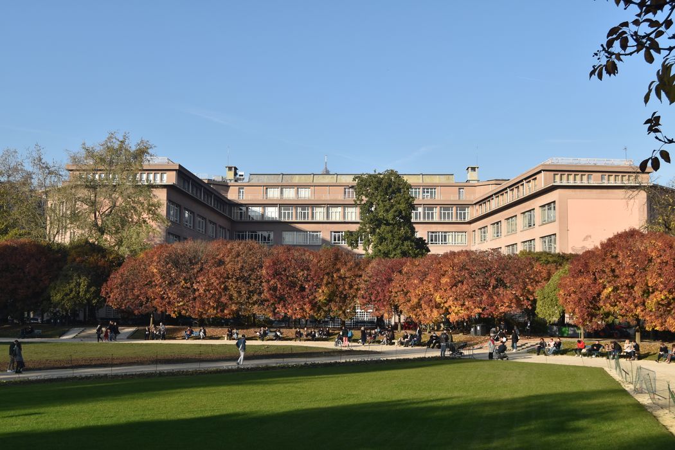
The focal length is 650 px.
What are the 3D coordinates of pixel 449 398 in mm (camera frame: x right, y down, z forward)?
(3543, 5493, 20547)

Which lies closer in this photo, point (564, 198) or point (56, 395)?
point (56, 395)

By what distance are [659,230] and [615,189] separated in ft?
64.7

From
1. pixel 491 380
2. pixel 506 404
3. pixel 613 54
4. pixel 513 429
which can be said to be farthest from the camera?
pixel 491 380

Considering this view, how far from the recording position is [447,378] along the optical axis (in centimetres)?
2664

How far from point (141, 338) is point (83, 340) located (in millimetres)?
4939

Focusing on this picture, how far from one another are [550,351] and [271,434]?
3316cm

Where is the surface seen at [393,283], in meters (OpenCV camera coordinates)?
(5.13, 5.43, 60.00)

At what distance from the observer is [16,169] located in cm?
6806

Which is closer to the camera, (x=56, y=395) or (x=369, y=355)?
(x=56, y=395)

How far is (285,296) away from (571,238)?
3422 centimetres

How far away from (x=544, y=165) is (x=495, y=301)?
31904 mm

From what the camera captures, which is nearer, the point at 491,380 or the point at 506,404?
the point at 506,404

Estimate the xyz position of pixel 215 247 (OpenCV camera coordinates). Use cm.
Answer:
(-1183, 215, 6316)

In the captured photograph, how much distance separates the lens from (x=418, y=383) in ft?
81.6

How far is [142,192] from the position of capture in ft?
219

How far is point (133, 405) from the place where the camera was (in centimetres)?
1891

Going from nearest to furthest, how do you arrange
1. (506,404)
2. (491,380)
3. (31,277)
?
(506,404), (491,380), (31,277)

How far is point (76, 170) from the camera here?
225ft

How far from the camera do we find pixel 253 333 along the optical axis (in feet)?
195

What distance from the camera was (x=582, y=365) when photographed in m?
35.4

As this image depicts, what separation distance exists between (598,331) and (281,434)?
47.4 meters

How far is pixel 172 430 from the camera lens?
49.8 feet
